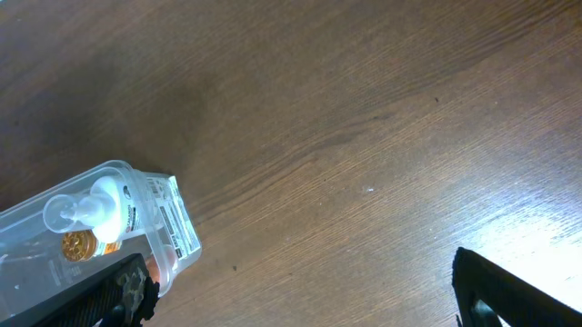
1. Out of the spot at (223, 22) and the spot at (490, 142), which is closer in?
The spot at (490, 142)
2. Distance of the spot at (448, 59) from the lens (centimetres)?
32.4 centimetres
3. Find how much deeper the spot at (319, 247) is than the spot at (64, 202) in this image. In centimetres, please.
10.1 centimetres
4. Let me know whether the spot at (285, 230) is farther from the camera than 20 centimetres.
Yes
5. At what distance from the camera does the spot at (201, 233) appear (centimetres)?
35.8 centimetres
